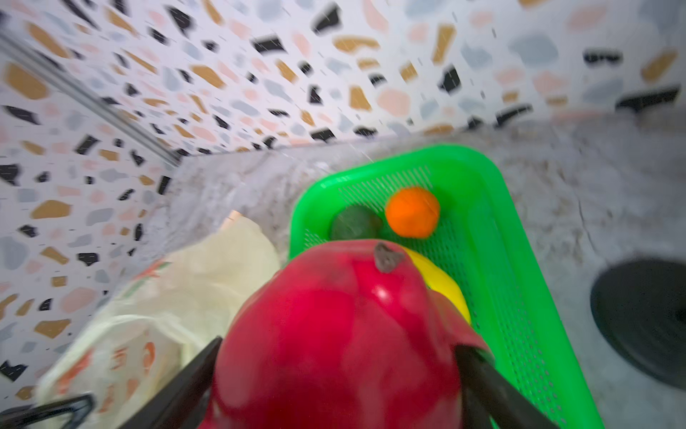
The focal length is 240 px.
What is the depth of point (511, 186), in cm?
34.8
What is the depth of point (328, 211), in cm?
37.4
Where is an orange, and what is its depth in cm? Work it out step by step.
Position in the image: (413, 209)
Edges: (385, 210), (439, 214)
Apparent size = sqrt((439 - 385)^2 + (214 - 210)^2) = 54 px
True size: about 7.2 cm
Distance = focal length * true size / apparent size = 240 * 7.2 / 54 = 32.0 cm
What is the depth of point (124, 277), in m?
0.603
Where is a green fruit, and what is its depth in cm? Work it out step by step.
Position in the image: (356, 224)
Edges: (331, 223), (381, 221)
Apparent size = sqrt((381 - 331)^2 + (223 - 221)^2) = 50 px
True size: about 7.4 cm
Distance = focal length * true size / apparent size = 240 * 7.4 / 50 = 35.5 cm
